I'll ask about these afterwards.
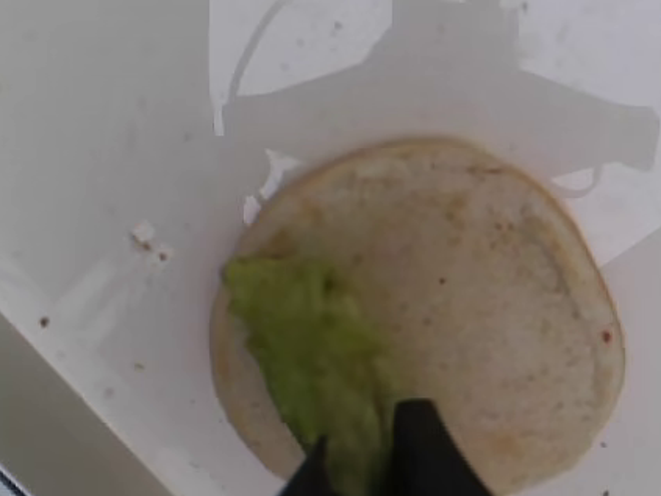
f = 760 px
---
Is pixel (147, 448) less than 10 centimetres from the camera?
no
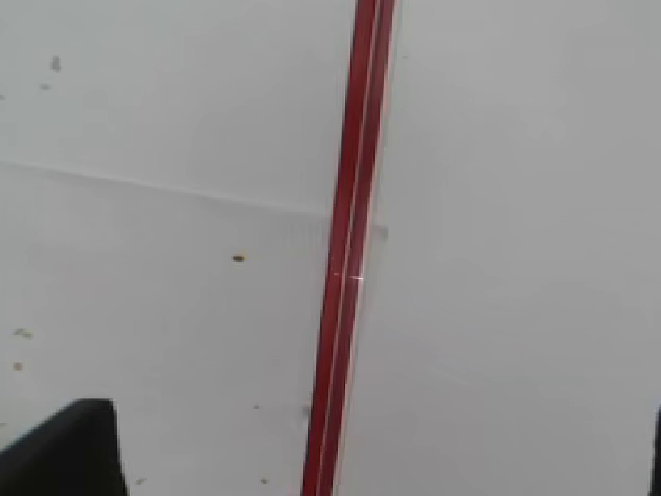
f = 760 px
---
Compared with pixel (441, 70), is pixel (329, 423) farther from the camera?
yes
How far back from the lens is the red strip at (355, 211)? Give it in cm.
22.7
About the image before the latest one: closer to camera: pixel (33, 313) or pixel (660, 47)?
pixel (660, 47)
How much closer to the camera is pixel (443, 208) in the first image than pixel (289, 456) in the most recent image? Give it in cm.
9.9
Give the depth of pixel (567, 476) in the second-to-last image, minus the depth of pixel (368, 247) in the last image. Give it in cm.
-4.2
